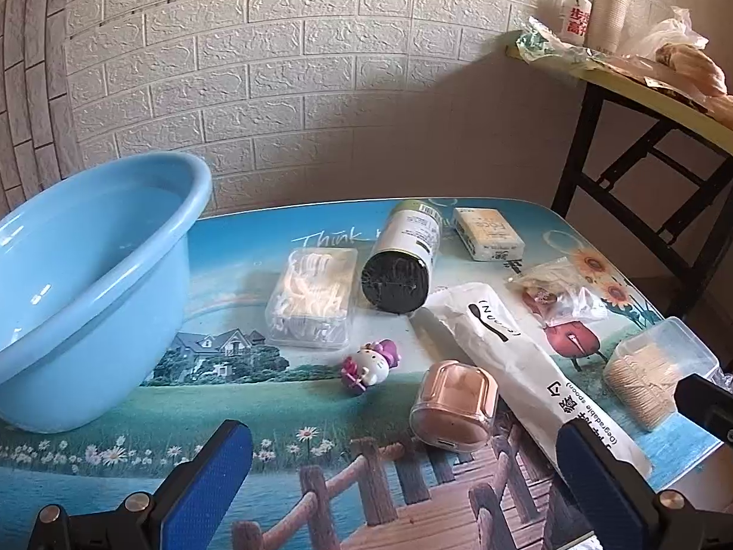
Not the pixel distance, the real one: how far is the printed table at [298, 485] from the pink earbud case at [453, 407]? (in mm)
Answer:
about 84 millimeters
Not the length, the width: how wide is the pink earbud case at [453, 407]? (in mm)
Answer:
about 38 millimeters
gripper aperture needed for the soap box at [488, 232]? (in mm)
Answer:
about 54 millimeters
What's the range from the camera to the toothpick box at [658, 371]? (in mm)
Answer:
about 212 millimeters
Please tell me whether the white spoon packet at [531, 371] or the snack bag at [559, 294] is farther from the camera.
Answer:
the snack bag
